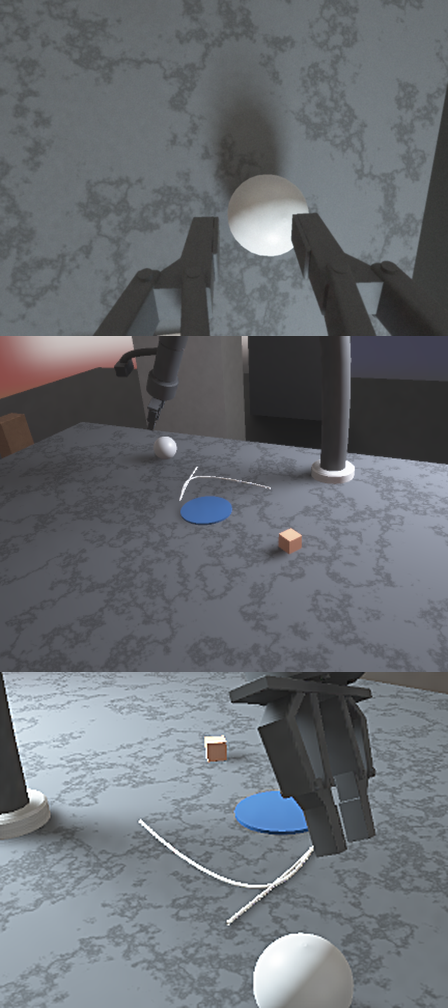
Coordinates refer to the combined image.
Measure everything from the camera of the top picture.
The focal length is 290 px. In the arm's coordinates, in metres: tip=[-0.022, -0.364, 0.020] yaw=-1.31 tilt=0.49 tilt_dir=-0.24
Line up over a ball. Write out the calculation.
Ball: pixel (265, 213)
Going straight down, the gripper lands at: (210, 204)
Gap right in the picture ≈ 0.024 m
Gap up in the picture ≈ -0.001 m
Picture right, in the arm's axes = (cos(yaw), sin(yaw)) = (cos(-1.31), sin(-1.31)) = (0.258, -0.966)
Picture up, in the arm's axes = (-sin(yaw), cos(yaw)) = (0.966, 0.258)
Move = gap right * picture right + gap up * picture up = 0.024 * (0.258, -0.966) + (-0.001) * (0.966, 0.258) = (0.005, -0.023) m
New position = tip + move = (-0.022, -0.364) + (0.005, -0.023) = (-0.017, -0.387) m
Length of the move = sqrt(0.005^2 + (-0.023)^2) = 0.024 m
Lined up to begin with (within 0.02 m)? 0.024 >= 0.02, so no
